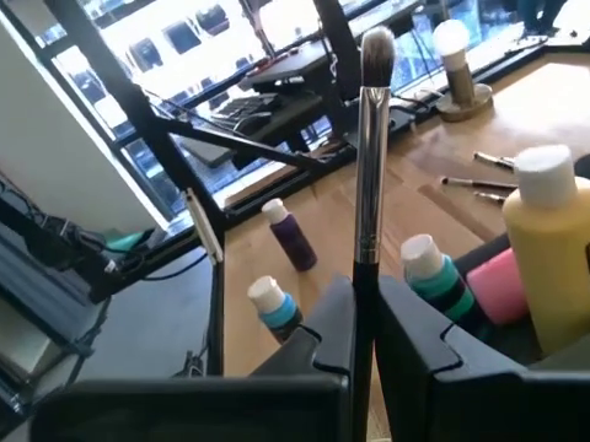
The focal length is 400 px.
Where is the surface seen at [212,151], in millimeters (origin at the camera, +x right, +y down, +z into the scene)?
(-220, -186, 1091)

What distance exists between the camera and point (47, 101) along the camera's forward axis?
127.89 inches

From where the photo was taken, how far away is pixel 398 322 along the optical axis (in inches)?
2.93

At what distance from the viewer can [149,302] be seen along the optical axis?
277.8cm

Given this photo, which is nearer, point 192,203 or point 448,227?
point 448,227

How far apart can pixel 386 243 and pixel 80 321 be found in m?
2.90

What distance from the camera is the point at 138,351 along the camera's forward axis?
7.619 feet

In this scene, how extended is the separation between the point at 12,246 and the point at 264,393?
3.15 meters

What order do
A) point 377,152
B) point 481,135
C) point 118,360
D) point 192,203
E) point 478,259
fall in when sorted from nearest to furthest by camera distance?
1. point 377,152
2. point 478,259
3. point 481,135
4. point 192,203
5. point 118,360

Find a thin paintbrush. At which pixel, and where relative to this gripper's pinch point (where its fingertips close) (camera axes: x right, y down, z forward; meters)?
[368,160], offset (-0.003, -0.032, -0.017)

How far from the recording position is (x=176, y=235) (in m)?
0.84

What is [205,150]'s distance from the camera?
112.8 cm

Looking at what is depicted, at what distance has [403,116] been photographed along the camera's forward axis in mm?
747

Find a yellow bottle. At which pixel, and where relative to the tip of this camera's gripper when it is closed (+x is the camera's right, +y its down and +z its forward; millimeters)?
(556, 246), offset (113, -6, 83)

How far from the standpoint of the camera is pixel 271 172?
934mm

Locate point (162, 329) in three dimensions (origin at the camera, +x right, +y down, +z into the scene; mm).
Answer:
(-763, 633, 2386)

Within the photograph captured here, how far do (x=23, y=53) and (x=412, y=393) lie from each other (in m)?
3.87

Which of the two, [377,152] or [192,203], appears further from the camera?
[192,203]

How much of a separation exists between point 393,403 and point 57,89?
12.797 ft
